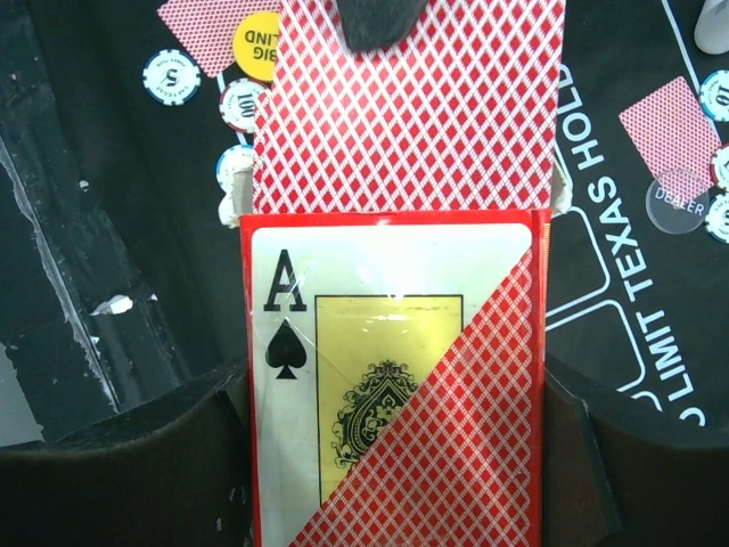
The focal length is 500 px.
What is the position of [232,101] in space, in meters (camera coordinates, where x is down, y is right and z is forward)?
(-0.125, -0.095, 0.369)

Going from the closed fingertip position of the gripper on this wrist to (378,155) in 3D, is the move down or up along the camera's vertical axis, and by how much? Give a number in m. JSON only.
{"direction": "up", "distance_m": 0.045}

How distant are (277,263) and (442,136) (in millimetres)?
44

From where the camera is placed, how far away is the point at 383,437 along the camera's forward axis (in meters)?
0.104

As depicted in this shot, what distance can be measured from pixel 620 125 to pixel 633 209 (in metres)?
0.066

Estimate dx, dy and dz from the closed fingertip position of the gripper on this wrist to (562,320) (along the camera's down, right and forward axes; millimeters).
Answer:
(16, 144, 223)

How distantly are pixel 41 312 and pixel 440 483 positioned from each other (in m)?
0.365

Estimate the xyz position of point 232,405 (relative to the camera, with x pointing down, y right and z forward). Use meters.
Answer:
(0.025, -0.025, 0.095)

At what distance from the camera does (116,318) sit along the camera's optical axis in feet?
1.219

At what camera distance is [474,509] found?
10.1cm

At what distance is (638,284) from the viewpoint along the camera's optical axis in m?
0.371

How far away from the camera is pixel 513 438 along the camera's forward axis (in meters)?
0.073

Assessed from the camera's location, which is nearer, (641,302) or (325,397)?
(325,397)

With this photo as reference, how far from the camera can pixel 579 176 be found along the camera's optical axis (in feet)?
1.214

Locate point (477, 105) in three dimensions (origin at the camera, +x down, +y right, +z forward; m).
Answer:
(-0.035, 0.024, 0.101)

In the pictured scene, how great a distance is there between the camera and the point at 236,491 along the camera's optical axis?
0.071 meters

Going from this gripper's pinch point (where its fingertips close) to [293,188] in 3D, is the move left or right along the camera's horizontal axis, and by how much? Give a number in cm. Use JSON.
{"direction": "left", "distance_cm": 2.5}

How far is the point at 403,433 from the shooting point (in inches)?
4.07

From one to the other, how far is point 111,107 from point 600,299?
39.2 centimetres

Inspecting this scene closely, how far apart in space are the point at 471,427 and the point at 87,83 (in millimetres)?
386

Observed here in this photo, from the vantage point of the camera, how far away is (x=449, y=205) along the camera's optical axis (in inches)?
4.00

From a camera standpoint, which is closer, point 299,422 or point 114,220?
point 299,422

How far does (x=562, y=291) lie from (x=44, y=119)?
40.1cm

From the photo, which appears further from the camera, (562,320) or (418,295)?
(562,320)

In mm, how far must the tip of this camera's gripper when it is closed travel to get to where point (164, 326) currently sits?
272
